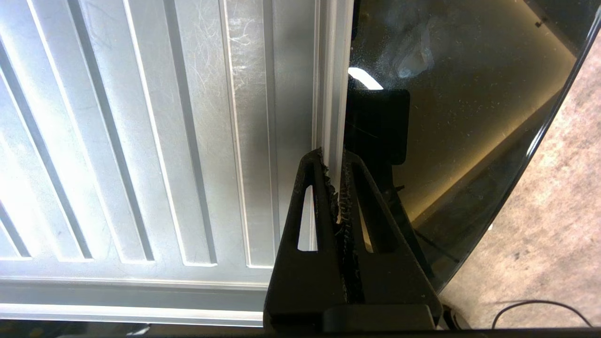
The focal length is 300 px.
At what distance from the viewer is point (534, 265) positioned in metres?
0.690

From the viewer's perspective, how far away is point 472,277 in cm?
71.5

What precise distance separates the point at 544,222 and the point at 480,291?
0.227 meters

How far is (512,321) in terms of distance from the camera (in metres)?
0.786

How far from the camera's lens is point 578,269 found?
0.691m

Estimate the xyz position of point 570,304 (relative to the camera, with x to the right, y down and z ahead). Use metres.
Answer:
(0.673, 0.338, 0.744)

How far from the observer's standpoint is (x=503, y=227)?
64.4cm

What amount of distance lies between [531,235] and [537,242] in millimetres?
29

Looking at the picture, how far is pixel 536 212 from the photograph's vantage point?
624mm

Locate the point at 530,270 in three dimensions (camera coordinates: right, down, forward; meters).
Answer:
(0.536, 0.235, 0.696)

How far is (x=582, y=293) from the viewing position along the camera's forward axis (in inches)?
28.54

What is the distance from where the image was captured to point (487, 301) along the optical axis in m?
0.752

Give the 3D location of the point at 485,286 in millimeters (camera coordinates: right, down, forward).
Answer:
(450, 285, 729)

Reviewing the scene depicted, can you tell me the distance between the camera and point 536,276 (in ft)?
2.312
